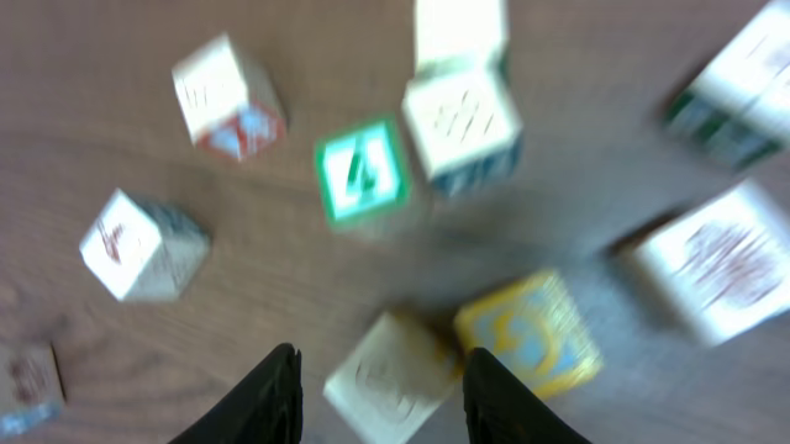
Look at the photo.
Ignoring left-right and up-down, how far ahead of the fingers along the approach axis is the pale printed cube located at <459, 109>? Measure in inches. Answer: roughly 2.2 inches
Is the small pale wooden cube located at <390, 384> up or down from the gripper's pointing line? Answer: down
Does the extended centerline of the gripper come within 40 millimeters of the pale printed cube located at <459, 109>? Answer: no
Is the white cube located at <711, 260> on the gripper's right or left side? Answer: right
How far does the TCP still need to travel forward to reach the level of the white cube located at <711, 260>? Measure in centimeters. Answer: roughly 1.6 centimeters
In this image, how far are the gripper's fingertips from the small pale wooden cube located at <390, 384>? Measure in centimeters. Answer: roughly 2.6 centimeters
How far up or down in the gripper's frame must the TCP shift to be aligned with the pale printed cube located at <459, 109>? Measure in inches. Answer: up: 2.0 inches
